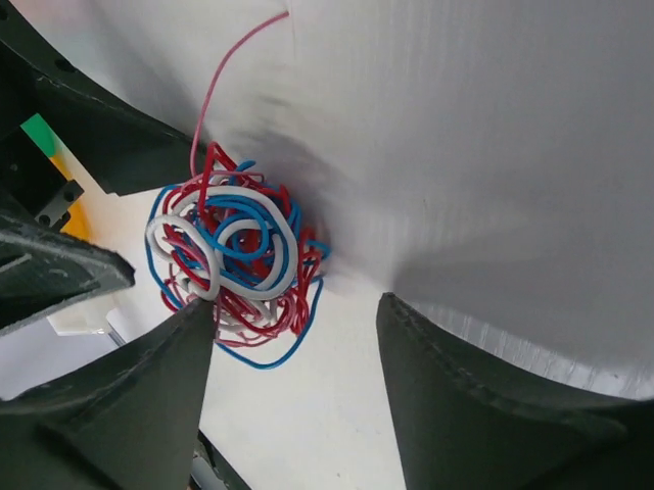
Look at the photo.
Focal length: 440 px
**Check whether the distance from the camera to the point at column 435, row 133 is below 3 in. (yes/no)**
No

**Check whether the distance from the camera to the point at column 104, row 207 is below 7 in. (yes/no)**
No

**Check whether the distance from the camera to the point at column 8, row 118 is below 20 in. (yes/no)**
Yes

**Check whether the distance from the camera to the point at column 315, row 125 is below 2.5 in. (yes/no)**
No

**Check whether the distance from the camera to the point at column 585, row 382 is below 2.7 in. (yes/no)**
No

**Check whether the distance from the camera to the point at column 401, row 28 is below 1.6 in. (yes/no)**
No

